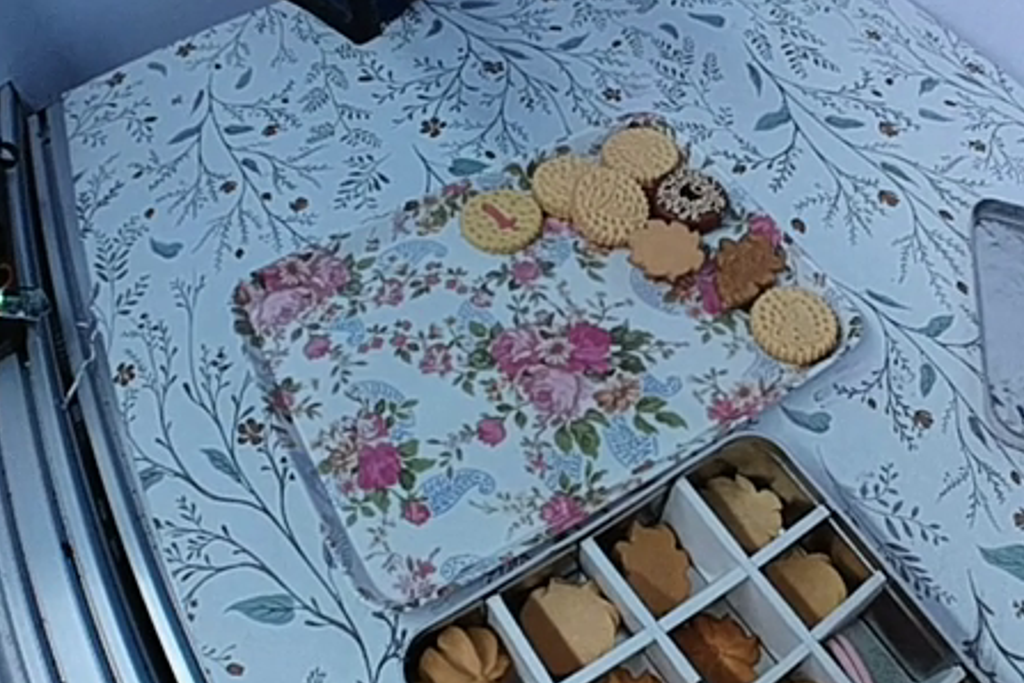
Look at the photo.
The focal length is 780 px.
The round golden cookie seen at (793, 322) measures 4.7 centimeters across.
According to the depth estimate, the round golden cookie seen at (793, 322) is 40.9 centimeters from the camera.
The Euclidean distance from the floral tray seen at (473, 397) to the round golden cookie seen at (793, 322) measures 17.2 centimeters.
